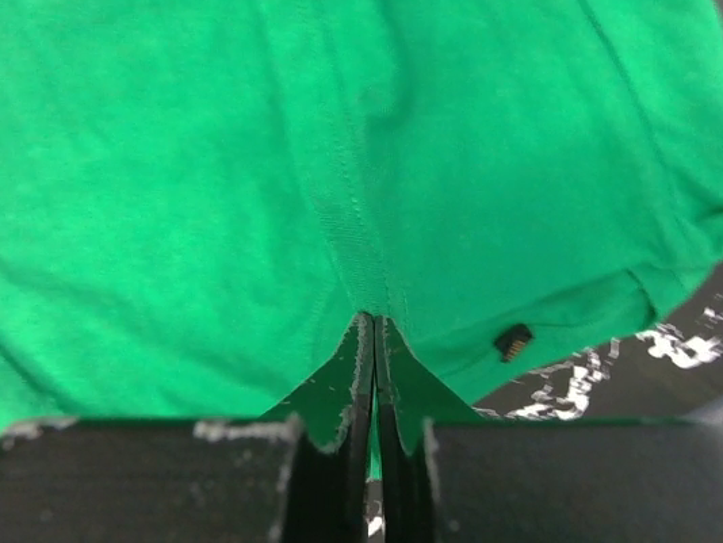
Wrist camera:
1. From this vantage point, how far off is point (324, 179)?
7.9 inches
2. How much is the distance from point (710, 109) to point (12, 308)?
11.0 inches
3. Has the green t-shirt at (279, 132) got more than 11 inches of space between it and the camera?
no
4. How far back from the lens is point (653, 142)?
8.4 inches
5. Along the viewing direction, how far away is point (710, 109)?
8.1 inches
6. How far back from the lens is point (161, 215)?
7.8 inches
